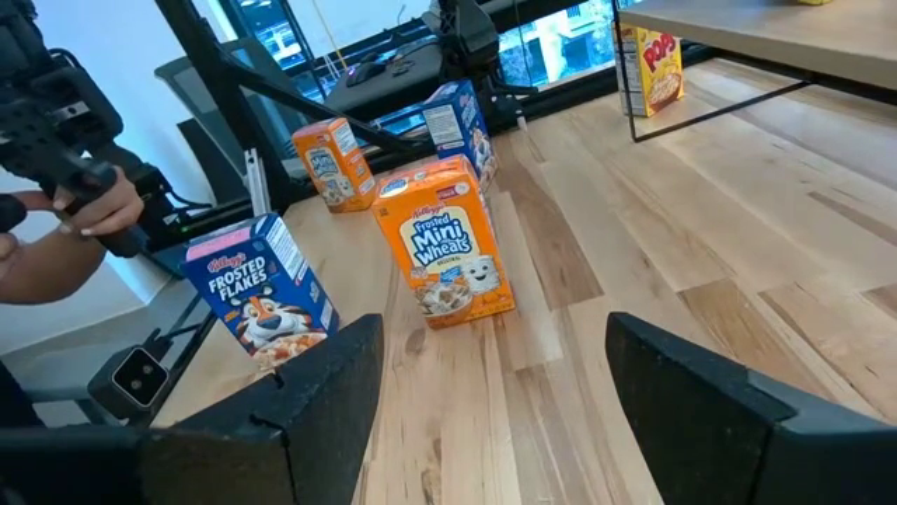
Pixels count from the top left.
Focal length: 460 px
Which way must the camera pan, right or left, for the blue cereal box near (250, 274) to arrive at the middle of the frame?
Left
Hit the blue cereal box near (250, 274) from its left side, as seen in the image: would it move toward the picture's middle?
Yes
